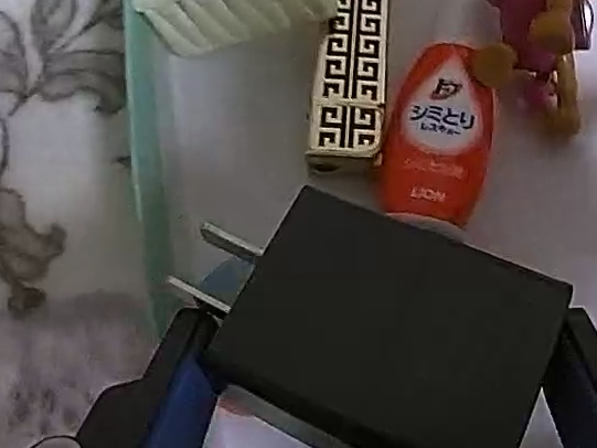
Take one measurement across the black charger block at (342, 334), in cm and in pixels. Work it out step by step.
True span ≈ 5.0 cm
Endpoints: (237, 293), (532, 409)
Span in pixels = sqrt((532 - 237)^2 + (409 - 293)^2) = 317 px
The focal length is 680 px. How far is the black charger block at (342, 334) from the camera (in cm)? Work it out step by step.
Depth = focal length * true span / span in pixels = 680 * 5.0 / 317 = 10.7 cm
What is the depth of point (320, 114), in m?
0.181
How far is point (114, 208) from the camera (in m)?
0.187
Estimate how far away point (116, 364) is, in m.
0.170
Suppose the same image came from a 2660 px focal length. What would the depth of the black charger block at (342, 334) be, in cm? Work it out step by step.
Depth = focal length * true span / span in pixels = 2660 * 5.0 / 317 = 42.0 cm
